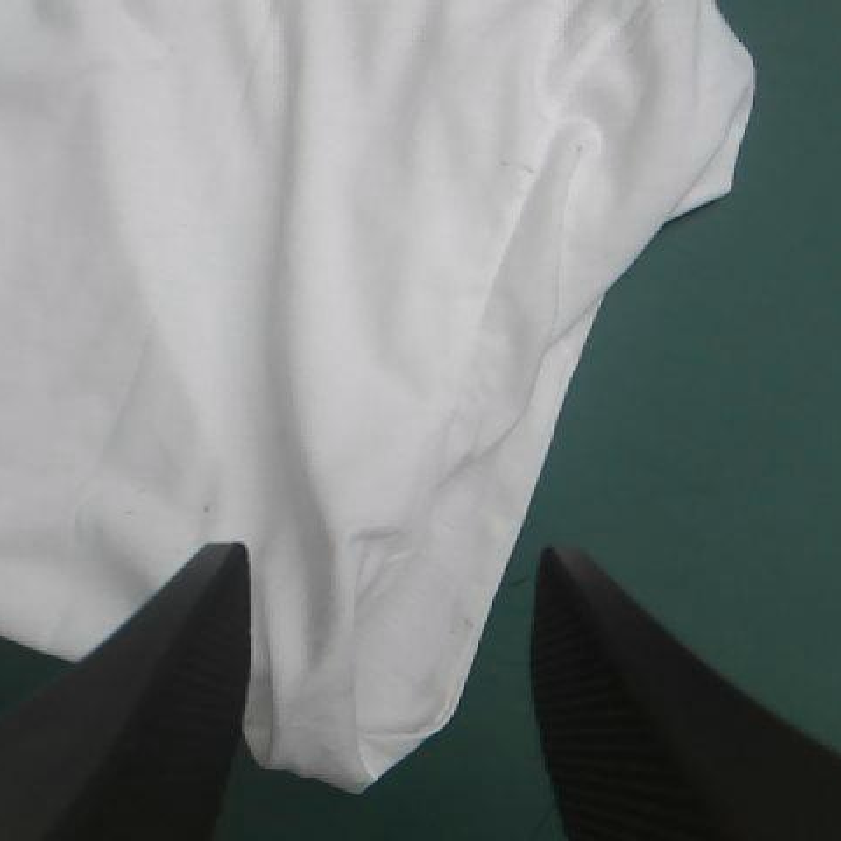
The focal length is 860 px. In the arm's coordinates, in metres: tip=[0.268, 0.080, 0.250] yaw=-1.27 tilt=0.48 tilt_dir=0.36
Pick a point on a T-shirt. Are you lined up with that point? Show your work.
T-shirt: at (191, 272)
Going straight down, the gripper lands at: (398, 539)
Gap right in the image ≈ -0.071 m
Gap up in the image ≈ 0.087 m
Image right, in the arm's axes = (cos(yaw), sin(yaw)) = (cos(-1.27), sin(-1.27)) = (0.296, -0.955)
Image up, in the arm's axes = (-sin(yaw), cos(yaw)) = (0.955, 0.296)
Move = gap right × image right + gap up × image up = -0.071 × (0.296, -0.955) + 0.087 × (0.955, 0.296) = (0.062, 0.094) m
Goal = tip + move = (0.268, 0.080) + (0.062, 0.094) = (0.330, 0.174) m
Distance to move = √(0.062² + 0.094²) = 0.113 m
Lined up (within 0.02 m)? 0.113 ≥ 0.02, so no
